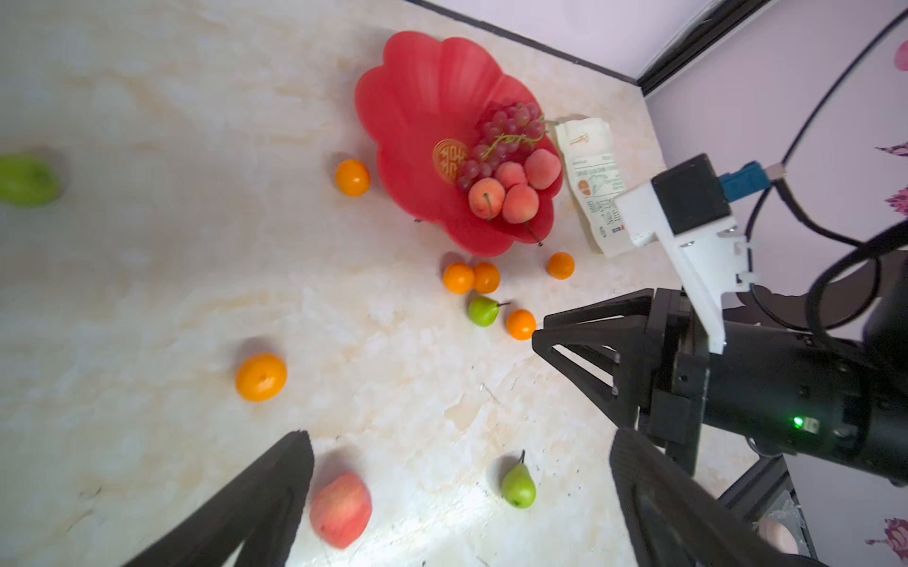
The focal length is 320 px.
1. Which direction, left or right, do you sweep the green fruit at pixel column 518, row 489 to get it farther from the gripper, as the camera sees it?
Right.
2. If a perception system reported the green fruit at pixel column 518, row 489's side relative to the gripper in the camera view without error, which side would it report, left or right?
Right.
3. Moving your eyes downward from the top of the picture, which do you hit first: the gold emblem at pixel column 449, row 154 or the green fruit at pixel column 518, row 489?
The gold emblem.
